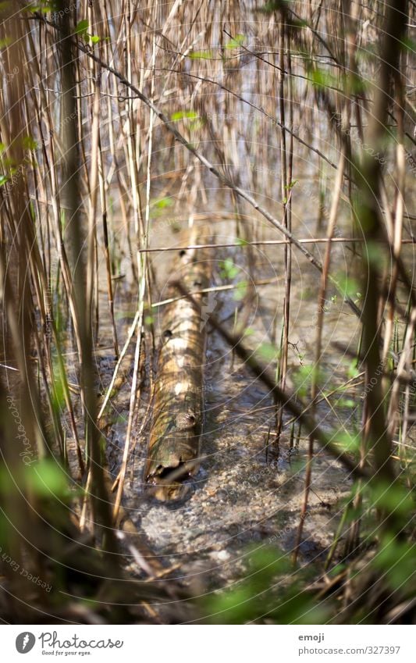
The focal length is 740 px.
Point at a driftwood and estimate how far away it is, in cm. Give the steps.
Location: (179, 381)
Edges: (168, 498), (193, 231)
Size in the image = sqrt((193 - 168)**2 + (498 - 231)**2) = 268 px
True size ~ 95.0 cm
Distance = focal length * true size / size in the image = 740 * 95.0 / 268 = 262.3 cm
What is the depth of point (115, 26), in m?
2.28
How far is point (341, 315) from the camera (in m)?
3.15
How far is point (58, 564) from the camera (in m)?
1.72
